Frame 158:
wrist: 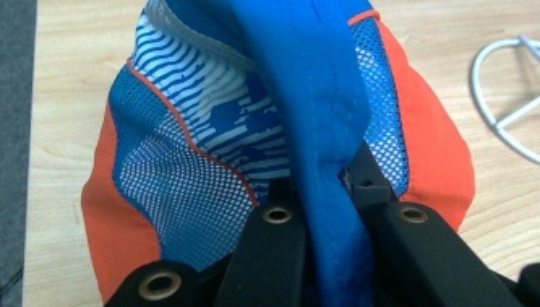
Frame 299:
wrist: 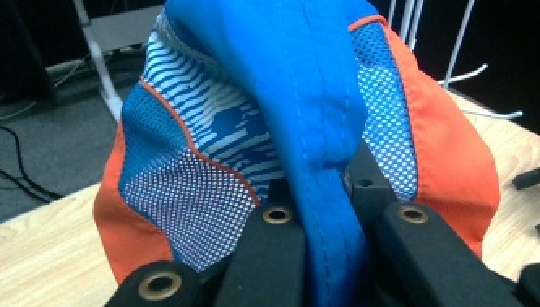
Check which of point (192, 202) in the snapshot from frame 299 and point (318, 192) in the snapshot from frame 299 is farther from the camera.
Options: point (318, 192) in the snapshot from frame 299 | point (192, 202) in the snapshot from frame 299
point (192, 202) in the snapshot from frame 299
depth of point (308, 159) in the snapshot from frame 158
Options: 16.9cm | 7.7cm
7.7cm
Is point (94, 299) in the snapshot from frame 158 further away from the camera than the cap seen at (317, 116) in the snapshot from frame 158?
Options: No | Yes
Yes
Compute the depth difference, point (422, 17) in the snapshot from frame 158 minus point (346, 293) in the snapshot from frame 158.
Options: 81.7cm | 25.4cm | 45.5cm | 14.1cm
25.4cm
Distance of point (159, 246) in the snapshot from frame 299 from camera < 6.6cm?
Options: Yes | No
No
